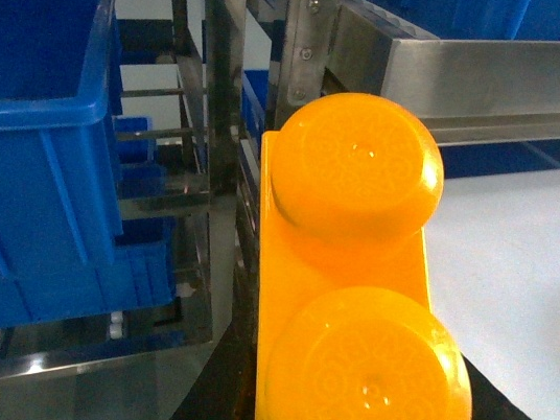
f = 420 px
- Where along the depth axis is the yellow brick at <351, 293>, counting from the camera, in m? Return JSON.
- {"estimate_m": 0.063}
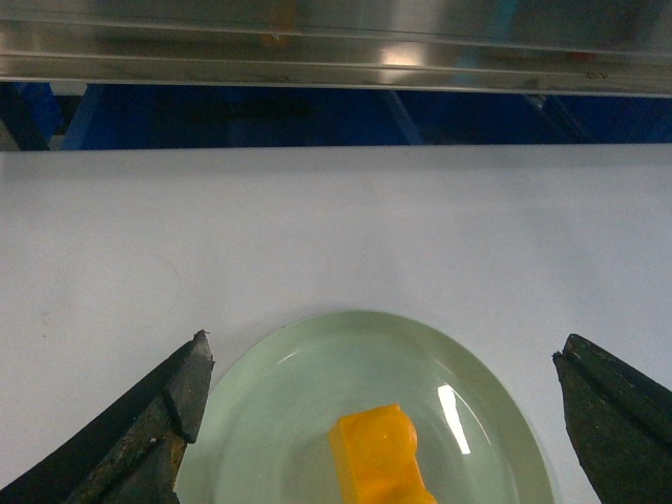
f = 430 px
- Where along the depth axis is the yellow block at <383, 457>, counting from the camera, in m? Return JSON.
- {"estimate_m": 0.174}
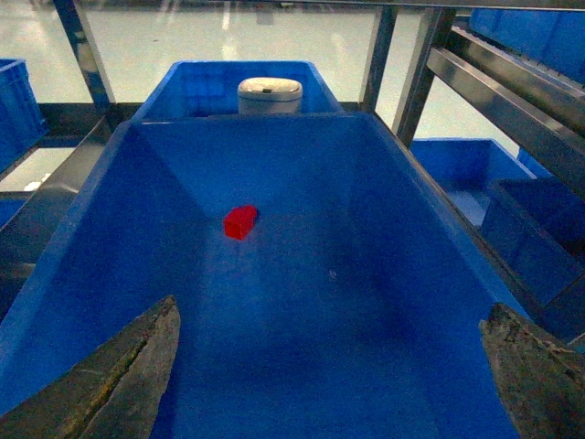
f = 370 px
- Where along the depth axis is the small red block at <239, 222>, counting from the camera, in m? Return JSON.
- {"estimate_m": 0.557}
